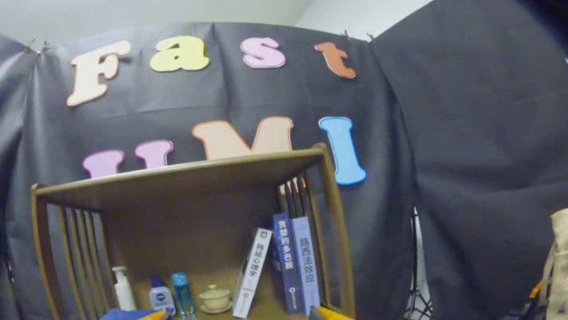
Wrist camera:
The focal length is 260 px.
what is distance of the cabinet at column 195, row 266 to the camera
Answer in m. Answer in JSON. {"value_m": 0.649}
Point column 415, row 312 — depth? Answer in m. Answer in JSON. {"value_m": 1.091}
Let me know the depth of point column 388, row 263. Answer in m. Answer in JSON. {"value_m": 0.956}
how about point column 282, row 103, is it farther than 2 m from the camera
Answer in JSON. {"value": false}
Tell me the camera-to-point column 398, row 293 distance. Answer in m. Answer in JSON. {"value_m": 0.973}
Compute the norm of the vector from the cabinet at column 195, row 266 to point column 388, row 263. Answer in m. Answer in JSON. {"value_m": 0.781}
